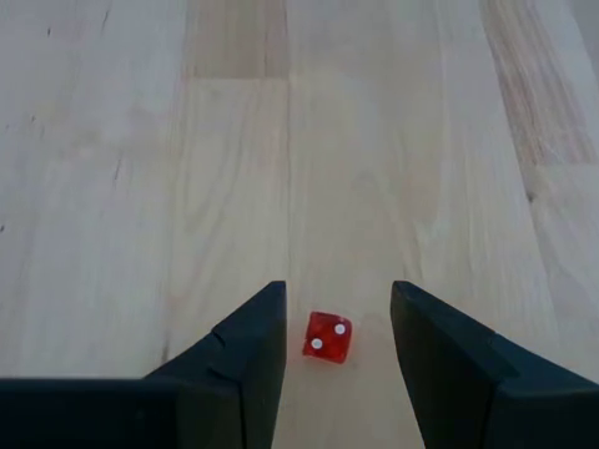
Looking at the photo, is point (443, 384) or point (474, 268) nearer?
point (443, 384)

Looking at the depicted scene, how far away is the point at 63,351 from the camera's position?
15.0cm

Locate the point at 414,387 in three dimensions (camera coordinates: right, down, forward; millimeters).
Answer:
(26, 36, 90)

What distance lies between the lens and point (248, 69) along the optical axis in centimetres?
19.7

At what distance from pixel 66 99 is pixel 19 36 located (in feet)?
0.157

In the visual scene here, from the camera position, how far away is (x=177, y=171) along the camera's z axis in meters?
0.181

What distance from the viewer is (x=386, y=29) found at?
8.34 inches

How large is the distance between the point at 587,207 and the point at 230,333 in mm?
181

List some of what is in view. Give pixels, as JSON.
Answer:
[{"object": "small translucent red die", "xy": [327, 337]}]

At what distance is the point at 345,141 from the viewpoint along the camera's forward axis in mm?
184

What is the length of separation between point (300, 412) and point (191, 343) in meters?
0.048

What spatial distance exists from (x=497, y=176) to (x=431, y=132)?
3.6cm

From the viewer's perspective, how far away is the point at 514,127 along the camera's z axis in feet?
0.636

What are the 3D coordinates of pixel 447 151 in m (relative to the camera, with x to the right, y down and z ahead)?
(0.068, -0.034, 0.186)

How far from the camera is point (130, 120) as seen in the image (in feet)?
0.624

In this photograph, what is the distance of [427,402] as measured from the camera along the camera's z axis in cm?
8.3

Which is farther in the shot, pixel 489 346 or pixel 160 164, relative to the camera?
pixel 160 164
